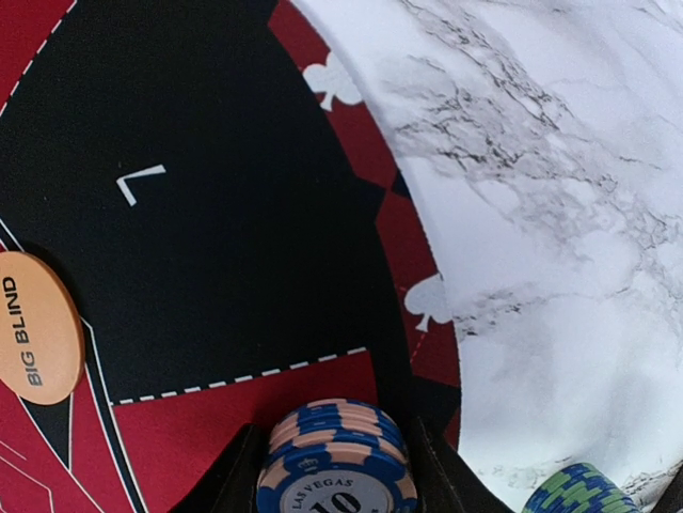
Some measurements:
Checking: how far is the spot at (x=614, y=386) from my camera right now in cm? 10.5 cm
Give me the range from the camera to the spot at (x=59, y=387). Report lengths in cm. 8.5 cm
Estimate the distance from the camera to the spot at (x=192, y=238). Report lengths in cm. 8.6 cm
